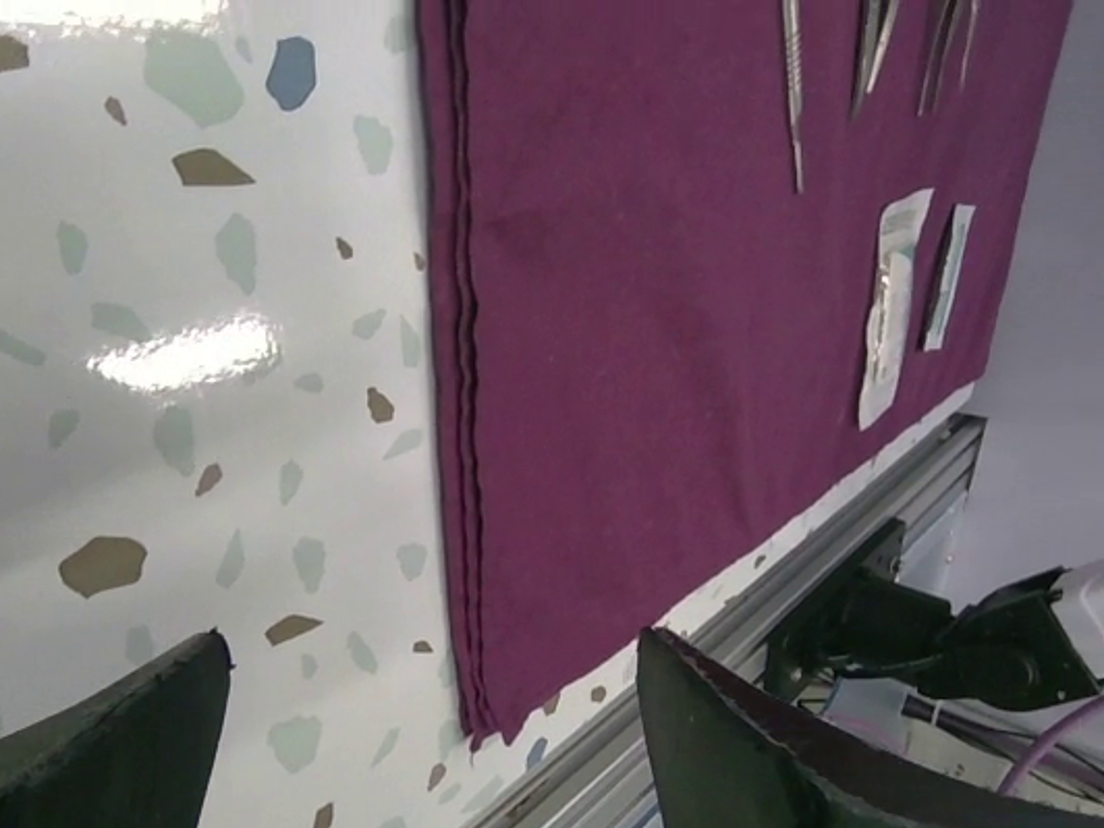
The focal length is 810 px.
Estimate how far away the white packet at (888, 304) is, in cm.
45.5
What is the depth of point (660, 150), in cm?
27.2
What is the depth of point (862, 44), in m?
0.354
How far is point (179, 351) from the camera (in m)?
0.178
